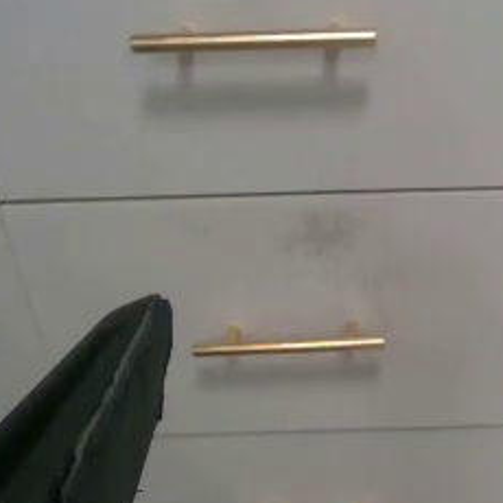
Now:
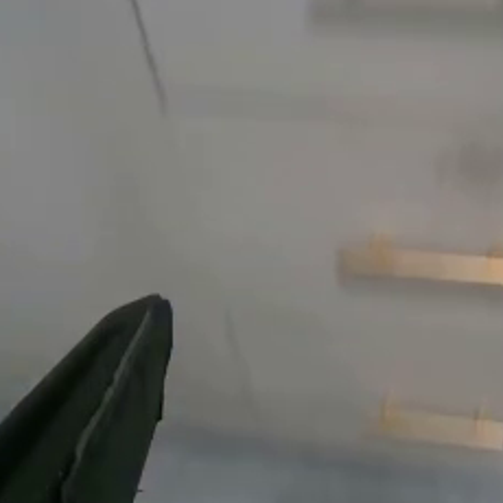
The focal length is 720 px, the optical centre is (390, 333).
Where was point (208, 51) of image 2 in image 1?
[44, 146]
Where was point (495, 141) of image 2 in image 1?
[334, 213]
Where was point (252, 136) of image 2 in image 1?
[94, 231]
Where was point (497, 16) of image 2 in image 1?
[319, 93]
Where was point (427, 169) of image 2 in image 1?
[273, 249]
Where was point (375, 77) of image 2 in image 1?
[212, 160]
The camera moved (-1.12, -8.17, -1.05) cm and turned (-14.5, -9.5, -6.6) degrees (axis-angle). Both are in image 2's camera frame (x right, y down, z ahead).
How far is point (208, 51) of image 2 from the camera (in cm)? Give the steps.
In image 1: (44, 146)
Lens distortion: small
Corrected for the turn = (44, 146) rotated by (14.5, 9.5, 6.6) degrees = (188, -82)
Disparity in y = -82 - 51 = -133 px
Pixels from centre = -82 - 333 = -415 px
Depth = (focal length * move down - pixels from centre * move ahead) / disparity = (720 * (-8.17) - (-415) * (-1.05)) / (-133) = (-5882.4 - 435.75) / (-133) = -6318.15 / (-133) = 47.5 cm
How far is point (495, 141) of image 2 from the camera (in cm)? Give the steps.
In image 1: (334, 213)
Lens distortion: small
Corrected for the turn = (334, 213) rotated by (14.5, 9.5, 6.6) degrees = (481, 13)
Disparity in y = 13 - 141 = -128 px
Pixels from centre = 13 - 333 = -320 px
Depth = (focal length * move down - pixels from centre * move ahead) / disparity = (720 * (-8.17) - (-320) * (-1.05)) / (-128) = (-5882.4 - 336) / (-128) = -6218.4 / (-128) = 48.6 cm
